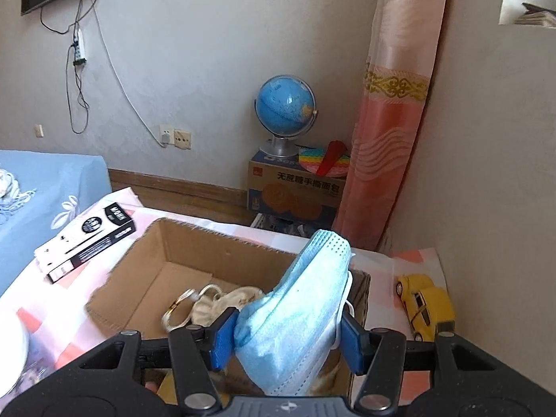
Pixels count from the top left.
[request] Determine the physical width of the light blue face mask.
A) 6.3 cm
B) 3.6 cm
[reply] B) 3.6 cm
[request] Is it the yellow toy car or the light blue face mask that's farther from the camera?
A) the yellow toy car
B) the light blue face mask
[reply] A) the yellow toy car
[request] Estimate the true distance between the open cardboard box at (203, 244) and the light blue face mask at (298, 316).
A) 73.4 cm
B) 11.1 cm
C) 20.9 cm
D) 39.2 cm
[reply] C) 20.9 cm
